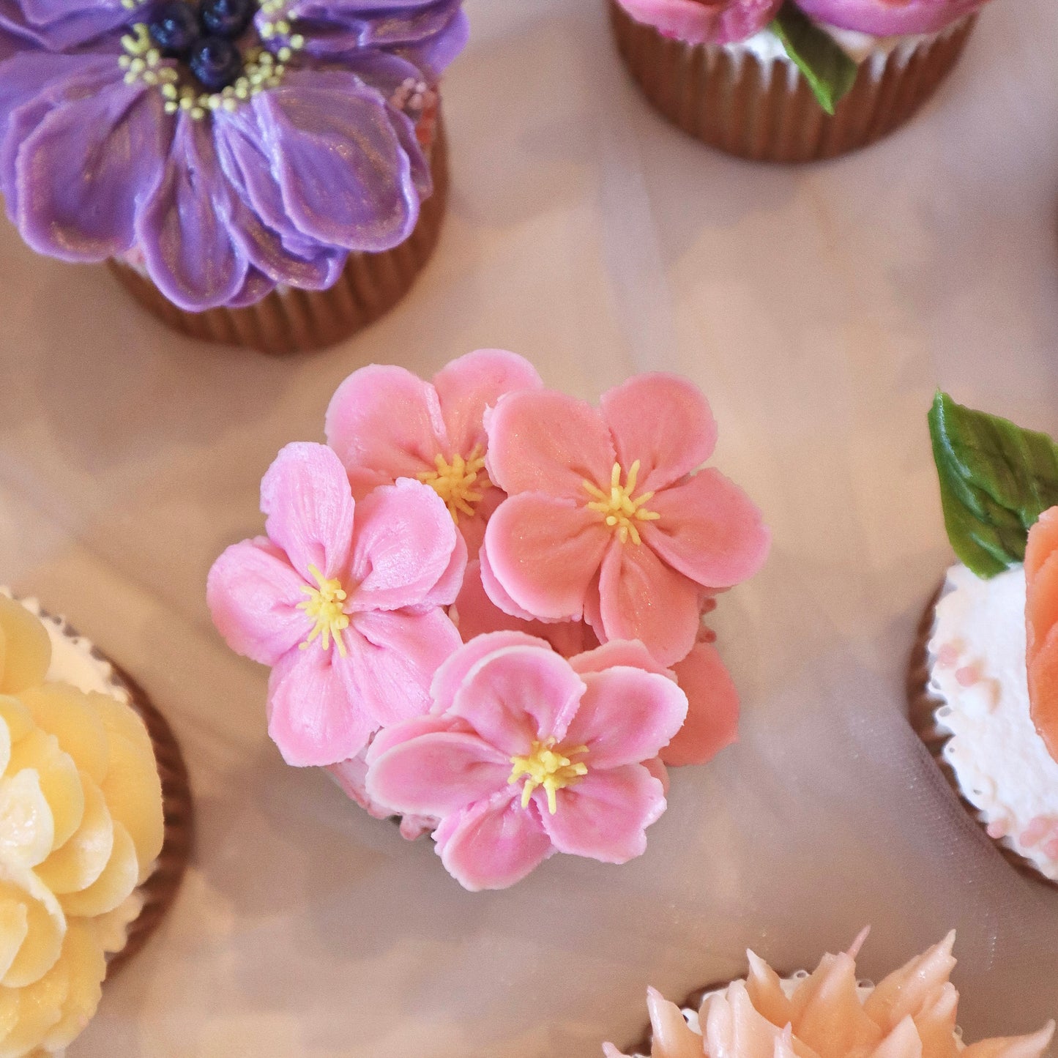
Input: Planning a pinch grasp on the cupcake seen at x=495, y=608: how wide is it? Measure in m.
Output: 0.079 m.
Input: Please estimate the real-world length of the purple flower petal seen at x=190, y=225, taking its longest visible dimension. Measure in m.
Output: 0.037 m.
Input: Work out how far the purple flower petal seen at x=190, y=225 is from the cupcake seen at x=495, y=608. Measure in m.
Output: 0.085 m.
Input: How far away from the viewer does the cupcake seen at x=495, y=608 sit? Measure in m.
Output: 0.275 m.
